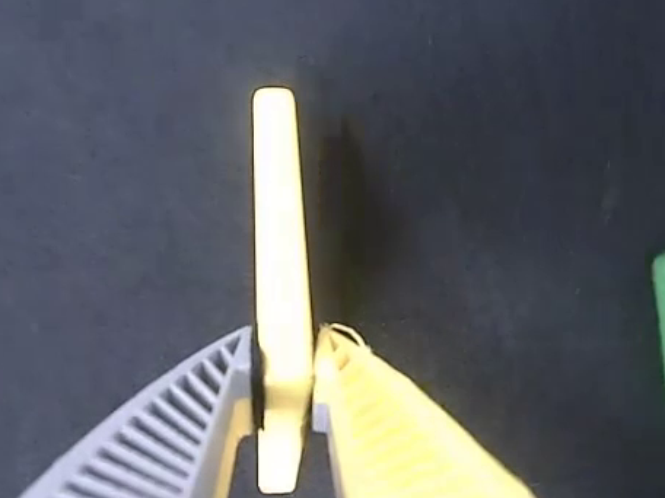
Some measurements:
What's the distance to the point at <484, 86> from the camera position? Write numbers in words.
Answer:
Six inches
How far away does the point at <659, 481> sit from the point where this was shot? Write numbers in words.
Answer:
Six inches
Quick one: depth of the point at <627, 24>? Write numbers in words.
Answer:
Six inches
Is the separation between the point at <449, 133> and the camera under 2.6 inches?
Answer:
No
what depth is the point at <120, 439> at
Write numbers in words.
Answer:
Four inches
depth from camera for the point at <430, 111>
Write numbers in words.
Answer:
Six inches
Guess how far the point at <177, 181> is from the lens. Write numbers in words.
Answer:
Six inches
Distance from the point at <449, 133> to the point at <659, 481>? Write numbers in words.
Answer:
Four inches
